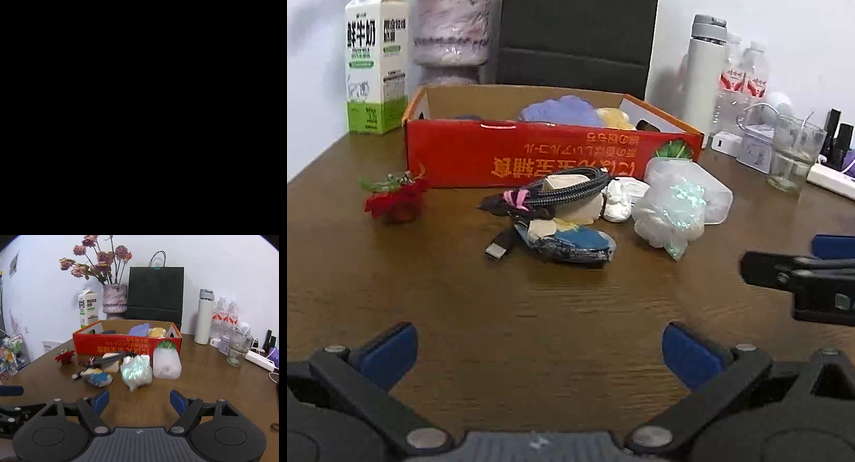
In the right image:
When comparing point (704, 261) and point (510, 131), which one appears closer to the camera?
point (704, 261)

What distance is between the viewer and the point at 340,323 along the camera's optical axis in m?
0.198

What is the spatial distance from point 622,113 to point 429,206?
0.992 feet

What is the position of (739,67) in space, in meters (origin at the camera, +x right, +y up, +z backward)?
(0.357, 0.337, -0.697)

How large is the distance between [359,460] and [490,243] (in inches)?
10.06

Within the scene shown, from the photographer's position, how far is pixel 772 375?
0.273ft

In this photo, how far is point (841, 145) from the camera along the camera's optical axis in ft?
2.548

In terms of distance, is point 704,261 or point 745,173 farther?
point 745,173

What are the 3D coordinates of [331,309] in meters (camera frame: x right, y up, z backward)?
(-0.150, -0.050, -0.205)

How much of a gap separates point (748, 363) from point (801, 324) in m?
0.220

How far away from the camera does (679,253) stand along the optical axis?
308 millimetres

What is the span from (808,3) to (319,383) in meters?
1.018

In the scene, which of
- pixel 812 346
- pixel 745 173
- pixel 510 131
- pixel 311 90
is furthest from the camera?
pixel 311 90

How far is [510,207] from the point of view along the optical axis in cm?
31.8

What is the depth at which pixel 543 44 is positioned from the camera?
0.570 meters

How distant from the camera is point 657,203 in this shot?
310 millimetres

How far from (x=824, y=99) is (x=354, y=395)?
1.053 meters

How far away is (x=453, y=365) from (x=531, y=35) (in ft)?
1.750

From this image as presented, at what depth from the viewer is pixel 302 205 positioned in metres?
0.308

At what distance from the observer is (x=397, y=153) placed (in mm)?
447

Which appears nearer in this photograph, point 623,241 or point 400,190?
point 400,190

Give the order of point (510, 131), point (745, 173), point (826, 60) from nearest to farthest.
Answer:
point (510, 131) < point (745, 173) < point (826, 60)

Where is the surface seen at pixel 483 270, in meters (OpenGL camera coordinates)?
(-0.062, -0.028, -0.267)
